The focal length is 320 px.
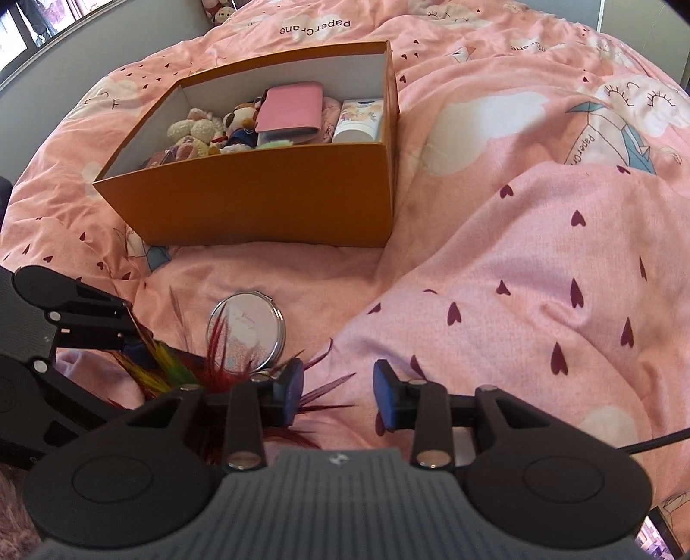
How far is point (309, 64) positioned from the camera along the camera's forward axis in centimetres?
32.8

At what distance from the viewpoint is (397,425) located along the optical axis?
0.095m

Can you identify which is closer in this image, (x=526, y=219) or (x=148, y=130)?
(x=526, y=219)

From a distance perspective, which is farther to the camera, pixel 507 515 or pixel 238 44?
pixel 238 44

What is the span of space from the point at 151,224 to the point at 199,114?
0.161m

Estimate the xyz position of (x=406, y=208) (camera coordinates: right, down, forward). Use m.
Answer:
(0.059, -0.071, 0.273)

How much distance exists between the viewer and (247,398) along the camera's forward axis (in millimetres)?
86

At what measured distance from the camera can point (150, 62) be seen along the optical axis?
1.805ft

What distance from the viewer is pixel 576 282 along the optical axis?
14.0cm

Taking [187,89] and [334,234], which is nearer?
[334,234]

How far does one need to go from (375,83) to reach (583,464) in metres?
0.418

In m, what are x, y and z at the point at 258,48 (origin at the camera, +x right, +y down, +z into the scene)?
(-0.180, -0.537, 0.557)

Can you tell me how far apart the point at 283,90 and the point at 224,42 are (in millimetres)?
532

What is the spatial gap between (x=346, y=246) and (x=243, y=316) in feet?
0.378

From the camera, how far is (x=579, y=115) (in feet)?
0.621

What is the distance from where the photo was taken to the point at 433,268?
8.92 inches

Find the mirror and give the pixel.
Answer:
(246, 332)

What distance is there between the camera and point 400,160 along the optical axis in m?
0.316
